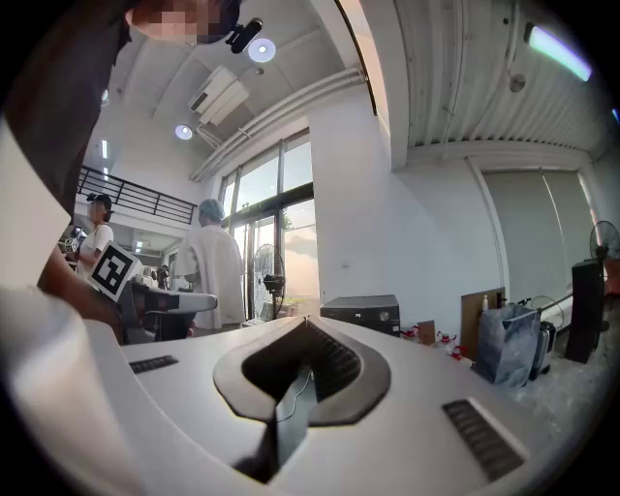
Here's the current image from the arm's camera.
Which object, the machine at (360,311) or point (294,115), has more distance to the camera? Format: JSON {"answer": "point (294,115)"}
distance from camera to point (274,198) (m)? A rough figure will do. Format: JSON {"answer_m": 3.1}
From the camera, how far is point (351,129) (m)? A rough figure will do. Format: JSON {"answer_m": 2.1}
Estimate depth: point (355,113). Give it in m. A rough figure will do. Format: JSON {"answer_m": 2.1}
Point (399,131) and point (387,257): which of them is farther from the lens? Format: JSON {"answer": "point (387,257)"}
